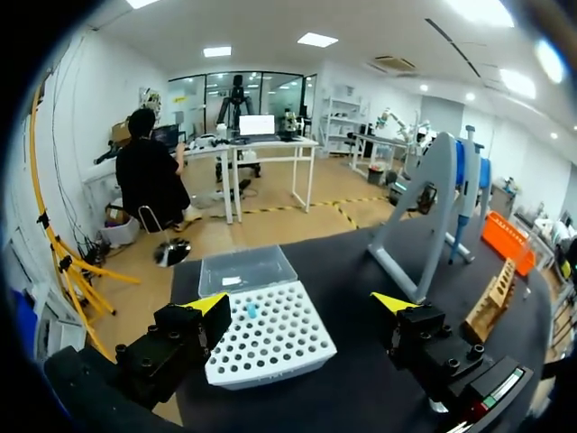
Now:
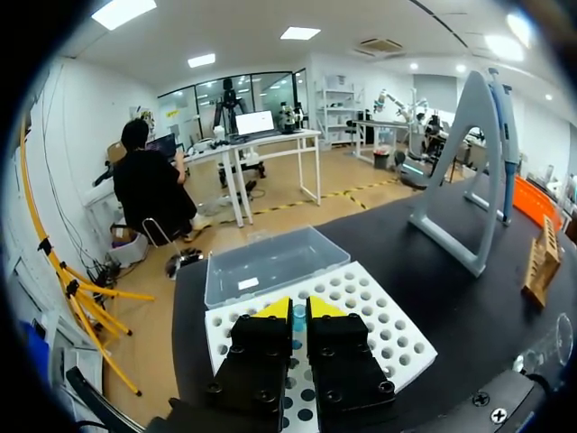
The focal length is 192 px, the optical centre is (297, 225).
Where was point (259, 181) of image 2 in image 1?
[253, 180]
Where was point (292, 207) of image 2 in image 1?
[281, 210]
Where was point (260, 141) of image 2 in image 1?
[259, 144]
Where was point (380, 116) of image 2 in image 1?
[381, 133]
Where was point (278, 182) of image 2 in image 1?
[271, 184]
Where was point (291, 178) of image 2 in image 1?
[285, 181]
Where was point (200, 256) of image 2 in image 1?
[187, 247]
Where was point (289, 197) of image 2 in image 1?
[280, 200]
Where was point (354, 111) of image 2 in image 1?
[357, 123]
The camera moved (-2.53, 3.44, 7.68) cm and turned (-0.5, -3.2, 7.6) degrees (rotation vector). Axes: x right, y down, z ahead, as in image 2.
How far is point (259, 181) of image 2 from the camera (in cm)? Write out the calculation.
In image 1: (253, 180)
Lens distortion: small
Corrected for the turn = (253, 180) rotated by (0.5, 3.2, -7.6) degrees = (258, 184)
Shift in y = 184 − 181 = 3 px, too small to triangulate
Depth by eye ≈ 268.4 cm
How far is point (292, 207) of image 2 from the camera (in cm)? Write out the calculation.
In image 1: (281, 210)
Lens distortion: small
Corrected for the turn = (281, 210) rotated by (0.5, 3.2, -7.6) degrees = (290, 210)
Shift in y = 210 − 207 = 3 px, too small to triangulate
Depth by eye ≈ 198.0 cm
